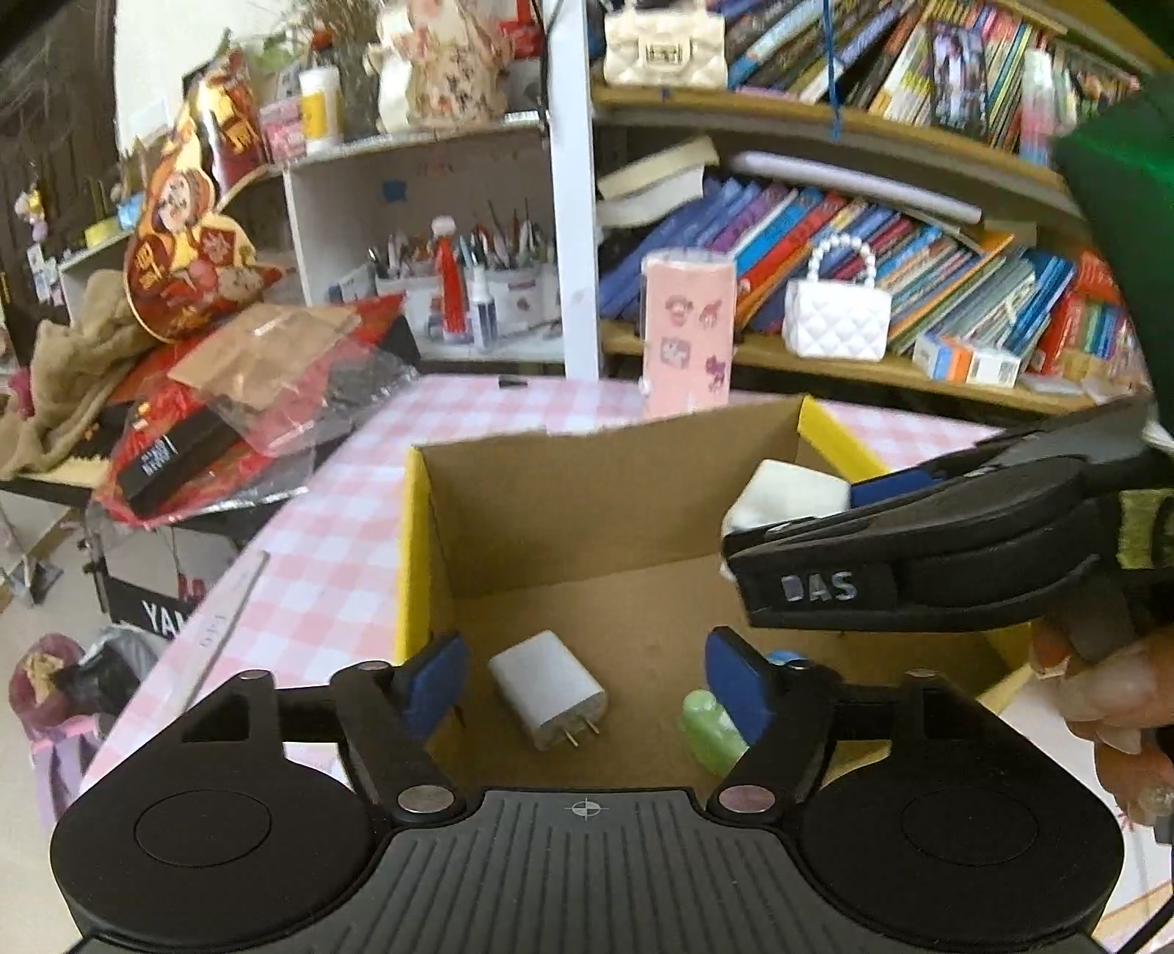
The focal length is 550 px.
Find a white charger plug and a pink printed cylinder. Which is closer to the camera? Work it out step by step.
White charger plug: at (547, 690), depth: about 26.1 cm
Pink printed cylinder: at (688, 331), depth: about 45.0 cm
Depths: 26.1 < 45.0
Closer to the camera: white charger plug
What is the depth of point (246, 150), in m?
0.528
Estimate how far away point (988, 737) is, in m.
0.063
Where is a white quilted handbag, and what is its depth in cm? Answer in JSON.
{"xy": [837, 316], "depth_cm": 53.0}
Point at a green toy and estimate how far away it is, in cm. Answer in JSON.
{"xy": [709, 731], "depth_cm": 22.8}
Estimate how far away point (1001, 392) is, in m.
0.522
